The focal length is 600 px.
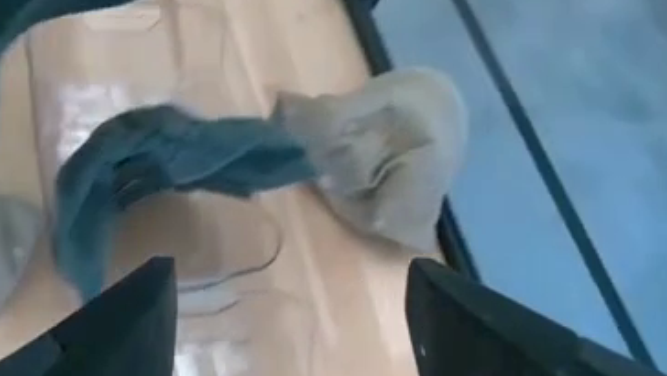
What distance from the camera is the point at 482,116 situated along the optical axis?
2161mm

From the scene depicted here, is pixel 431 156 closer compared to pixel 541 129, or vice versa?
pixel 431 156

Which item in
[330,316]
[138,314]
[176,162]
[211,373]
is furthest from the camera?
[330,316]

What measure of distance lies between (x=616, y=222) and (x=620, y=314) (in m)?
0.341

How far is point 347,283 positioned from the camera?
0.586m

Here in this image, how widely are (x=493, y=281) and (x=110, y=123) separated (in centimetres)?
163.4

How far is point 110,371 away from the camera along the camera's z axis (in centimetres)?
6.9

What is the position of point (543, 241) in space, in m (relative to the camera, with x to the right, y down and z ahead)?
(0.649, 0.170, 2.006)

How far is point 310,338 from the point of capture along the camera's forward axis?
543 millimetres

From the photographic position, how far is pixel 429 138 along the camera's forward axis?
0.623 m

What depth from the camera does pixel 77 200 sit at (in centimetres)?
32.6

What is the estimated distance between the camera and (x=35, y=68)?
540 millimetres

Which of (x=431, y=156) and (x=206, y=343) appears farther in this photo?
(x=431, y=156)

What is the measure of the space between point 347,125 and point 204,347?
24.9cm

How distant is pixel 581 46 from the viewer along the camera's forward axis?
103.36 inches

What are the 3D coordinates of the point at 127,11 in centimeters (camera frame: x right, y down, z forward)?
(-22.2, -19.0, 61.9)

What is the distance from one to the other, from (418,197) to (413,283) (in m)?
0.496

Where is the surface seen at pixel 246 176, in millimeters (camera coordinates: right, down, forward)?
(-65, -8, 432)

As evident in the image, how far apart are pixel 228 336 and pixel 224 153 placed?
0.186 meters

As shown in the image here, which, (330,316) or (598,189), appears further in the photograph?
(598,189)

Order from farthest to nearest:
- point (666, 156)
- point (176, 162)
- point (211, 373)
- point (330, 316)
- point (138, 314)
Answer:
1. point (666, 156)
2. point (330, 316)
3. point (211, 373)
4. point (176, 162)
5. point (138, 314)

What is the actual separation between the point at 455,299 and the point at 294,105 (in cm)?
51.2

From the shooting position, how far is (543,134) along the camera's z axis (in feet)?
7.392
